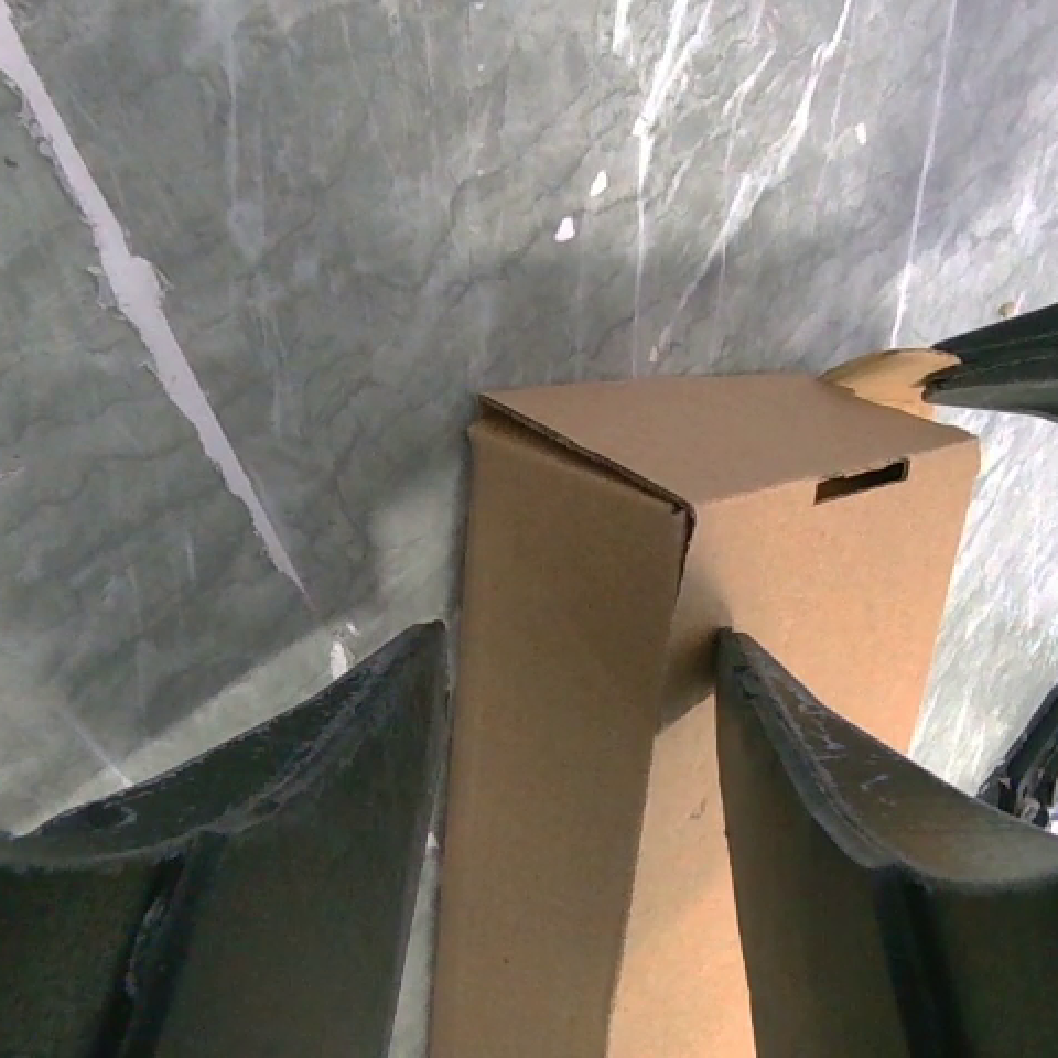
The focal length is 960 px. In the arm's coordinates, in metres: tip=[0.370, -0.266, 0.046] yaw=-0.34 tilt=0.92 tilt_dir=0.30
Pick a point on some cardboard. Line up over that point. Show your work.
Cardboard: at (693, 505)
Going straight down, the gripper lands at: (578, 646)
Gap right in the image ≈ 0.006 m
Gap up in the image ≈ 0.026 m
Image right, in the arm's axes = (cos(yaw), sin(yaw)) = (cos(-0.34), sin(-0.34)) = (0.943, -0.333)
Image up, in the arm's axes = (-sin(yaw), cos(yaw)) = (0.333, 0.943)
Move = gap right × image right + gap up × image up = 0.006 × (0.943, -0.333) + 0.026 × (0.333, 0.943) = (0.014, 0.023) m
New position = tip + move = (0.370, -0.266) + (0.014, 0.023) = (0.384, -0.243) m
Distance to move = √(0.014² + 0.023²) = 0.027 m
Lined up before moving (within 0.02 m)? 0.027 ≥ 0.02, so no
